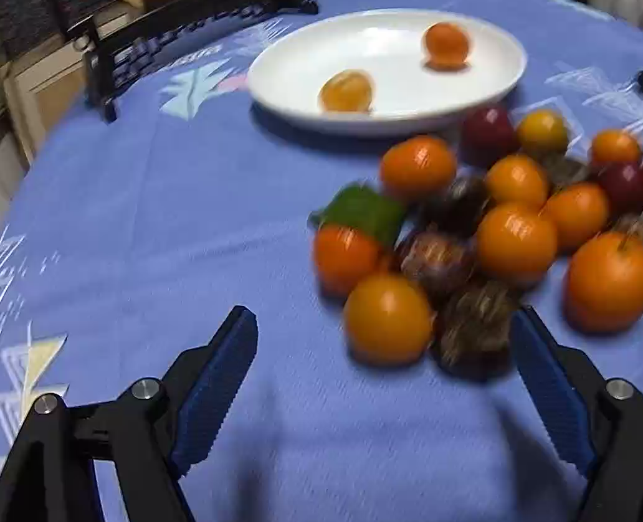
Please tell me the depth of the green leaf as seen from the camera. [inches]
Write "None" for anything that's not in the picture. 7.0
camera to pixel (x=571, y=104) distance pls
[inches] 10.6
What distance is the white plate at (x=288, y=77) from the camera at? [inches]
Write "None" for anything that's not in the picture. 13.5
